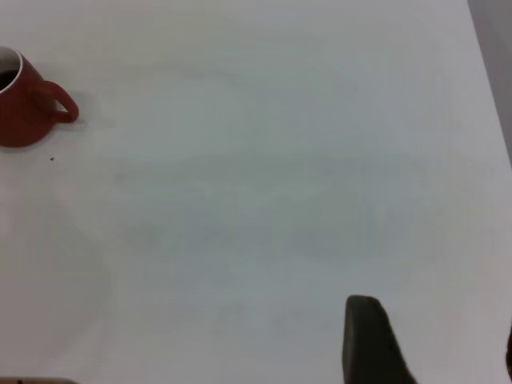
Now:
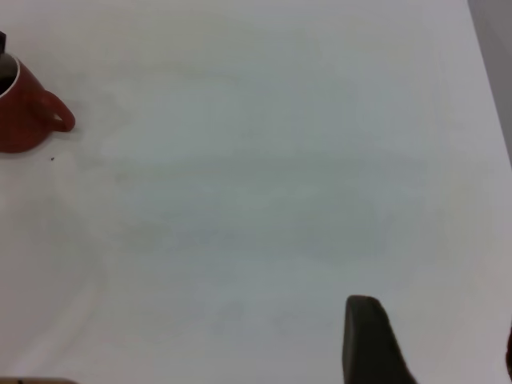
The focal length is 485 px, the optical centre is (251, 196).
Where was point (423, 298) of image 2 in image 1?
[423, 298]
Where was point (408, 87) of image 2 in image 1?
[411, 87]
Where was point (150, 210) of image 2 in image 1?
[151, 206]
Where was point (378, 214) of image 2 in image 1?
[379, 213]
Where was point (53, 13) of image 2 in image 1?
[57, 8]
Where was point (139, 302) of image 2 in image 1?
[140, 298]
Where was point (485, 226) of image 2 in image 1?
[486, 226]
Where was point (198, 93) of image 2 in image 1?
[201, 90]
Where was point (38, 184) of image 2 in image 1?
[40, 179]
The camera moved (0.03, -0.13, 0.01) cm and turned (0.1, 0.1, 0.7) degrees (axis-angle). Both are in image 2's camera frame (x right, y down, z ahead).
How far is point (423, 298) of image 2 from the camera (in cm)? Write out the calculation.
Same point in image 1: (423, 298)
Lens distortion: small
Corrected for the turn = (423, 298) rotated by (-0.1, -0.1, -0.7) degrees = (423, 297)
Disparity in y = 297 - 298 = -1 px, too small to triangulate
Depth by eye: about 43.1 cm
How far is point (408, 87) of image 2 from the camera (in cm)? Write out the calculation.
Same point in image 1: (411, 87)
Lens distortion: small
Corrected for the turn = (411, 87) rotated by (-0.1, -0.1, -0.7) degrees = (409, 86)
Disparity in x = 409 - 408 = 1 px, too small to triangulate
Depth by eye: about 54.5 cm
